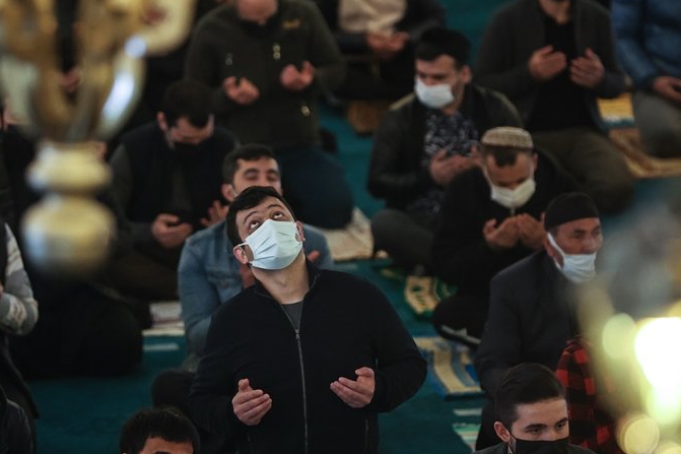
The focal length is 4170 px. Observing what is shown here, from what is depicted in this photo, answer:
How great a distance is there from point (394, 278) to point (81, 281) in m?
2.37

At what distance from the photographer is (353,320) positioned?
12.2m

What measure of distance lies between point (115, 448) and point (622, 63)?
6.16m

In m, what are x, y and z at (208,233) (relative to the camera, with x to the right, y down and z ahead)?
(-0.47, 0.02, 14.83)

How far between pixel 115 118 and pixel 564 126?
40.0 feet

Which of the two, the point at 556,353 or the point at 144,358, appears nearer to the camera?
the point at 556,353

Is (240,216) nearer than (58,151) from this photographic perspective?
No

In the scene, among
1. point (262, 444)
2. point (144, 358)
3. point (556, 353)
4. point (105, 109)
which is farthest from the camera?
point (144, 358)

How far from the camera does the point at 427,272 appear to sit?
60.4ft

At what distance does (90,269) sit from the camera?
792 centimetres

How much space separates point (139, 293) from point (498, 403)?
21.3 ft

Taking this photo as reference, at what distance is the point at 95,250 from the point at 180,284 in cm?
732

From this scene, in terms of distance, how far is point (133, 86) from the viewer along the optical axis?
25.4 ft

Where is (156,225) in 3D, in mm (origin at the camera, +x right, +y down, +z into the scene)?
(-762, -4, 17268)

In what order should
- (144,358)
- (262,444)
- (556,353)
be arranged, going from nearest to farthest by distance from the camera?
(262,444)
(556,353)
(144,358)

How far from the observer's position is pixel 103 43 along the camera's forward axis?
7620 millimetres

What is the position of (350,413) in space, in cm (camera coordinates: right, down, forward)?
(3, 54, 1209)

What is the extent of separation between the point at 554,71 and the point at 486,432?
5446 millimetres

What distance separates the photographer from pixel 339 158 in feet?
69.9

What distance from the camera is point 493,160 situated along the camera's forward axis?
1643 centimetres

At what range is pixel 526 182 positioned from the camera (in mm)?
16475

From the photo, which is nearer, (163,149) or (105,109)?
(105,109)

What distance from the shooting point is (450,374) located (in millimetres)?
16672
